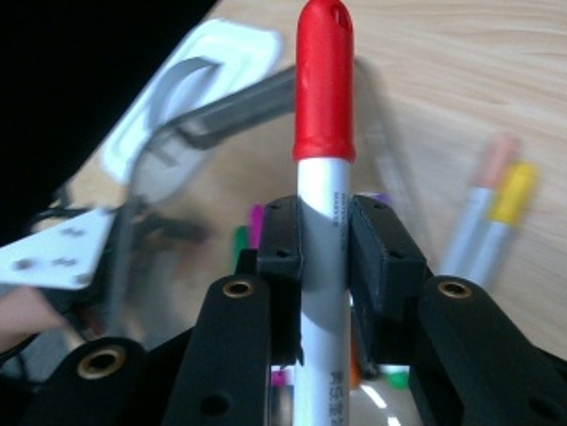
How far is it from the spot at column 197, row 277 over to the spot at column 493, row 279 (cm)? 24.2
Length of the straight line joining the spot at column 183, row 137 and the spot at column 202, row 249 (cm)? 13.7
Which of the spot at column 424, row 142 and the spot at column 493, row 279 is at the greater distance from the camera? spot at column 424, row 142
